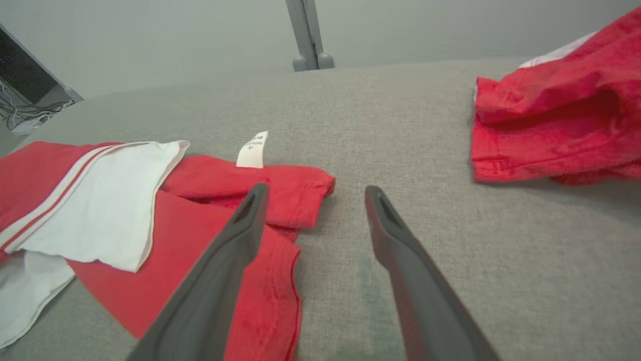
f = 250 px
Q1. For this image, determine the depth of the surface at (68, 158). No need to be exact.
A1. 9 in

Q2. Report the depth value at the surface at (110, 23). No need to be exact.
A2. 26 in

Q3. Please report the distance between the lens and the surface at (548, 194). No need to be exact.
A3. 7 in

